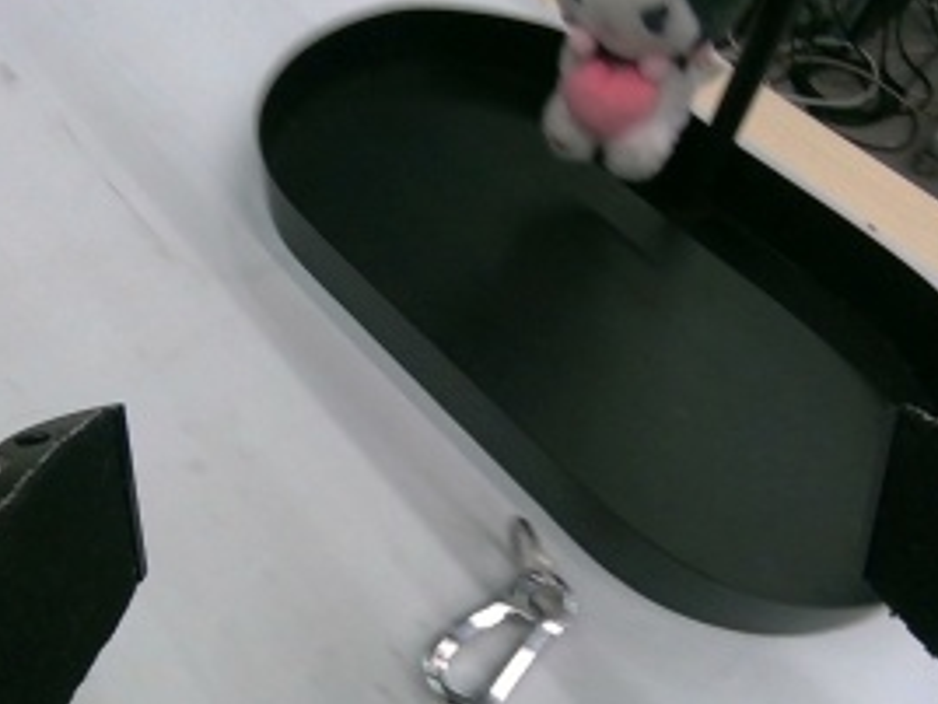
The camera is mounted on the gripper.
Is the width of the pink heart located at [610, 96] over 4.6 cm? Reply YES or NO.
NO
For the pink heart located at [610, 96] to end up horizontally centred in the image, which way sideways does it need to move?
left
